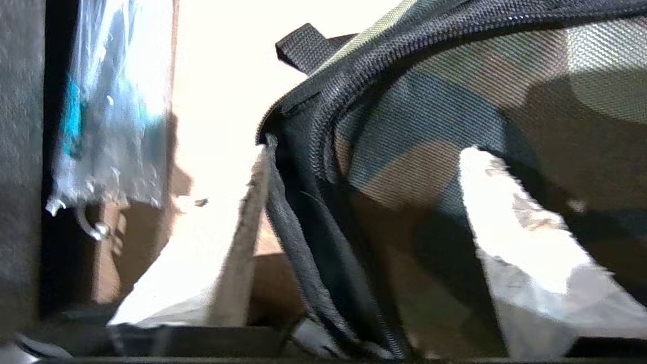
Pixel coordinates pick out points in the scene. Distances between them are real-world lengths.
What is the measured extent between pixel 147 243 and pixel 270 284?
0.763ft

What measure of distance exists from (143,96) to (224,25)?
5.73 inches

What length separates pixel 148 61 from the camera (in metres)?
0.463

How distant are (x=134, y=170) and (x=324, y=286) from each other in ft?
1.393

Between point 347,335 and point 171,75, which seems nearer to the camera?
point 347,335

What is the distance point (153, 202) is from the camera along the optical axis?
0.534 metres

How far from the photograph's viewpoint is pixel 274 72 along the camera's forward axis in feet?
1.354

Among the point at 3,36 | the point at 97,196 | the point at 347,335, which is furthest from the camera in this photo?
the point at 97,196

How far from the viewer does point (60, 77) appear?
1.573ft

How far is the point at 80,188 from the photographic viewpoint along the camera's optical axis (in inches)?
21.06

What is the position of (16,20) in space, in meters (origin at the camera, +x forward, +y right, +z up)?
(0.410, -0.348, 0.184)

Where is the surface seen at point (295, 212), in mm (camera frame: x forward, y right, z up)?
(199, -15, -17)

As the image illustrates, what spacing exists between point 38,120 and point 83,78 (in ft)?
0.278

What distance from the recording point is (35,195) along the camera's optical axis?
1.707ft

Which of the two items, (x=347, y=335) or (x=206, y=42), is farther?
(x=206, y=42)

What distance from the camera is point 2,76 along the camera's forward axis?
1.396 feet

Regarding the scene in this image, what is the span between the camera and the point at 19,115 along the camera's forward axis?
0.459 meters

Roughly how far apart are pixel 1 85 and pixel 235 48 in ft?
0.914

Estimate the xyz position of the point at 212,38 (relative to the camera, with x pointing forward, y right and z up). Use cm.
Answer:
(45.4, -14.1, 18.3)

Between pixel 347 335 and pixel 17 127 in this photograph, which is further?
pixel 17 127

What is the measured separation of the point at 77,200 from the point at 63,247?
9.7cm

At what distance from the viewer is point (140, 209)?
0.541 meters

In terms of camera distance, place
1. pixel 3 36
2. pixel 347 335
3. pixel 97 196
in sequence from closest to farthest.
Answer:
1. pixel 347 335
2. pixel 3 36
3. pixel 97 196
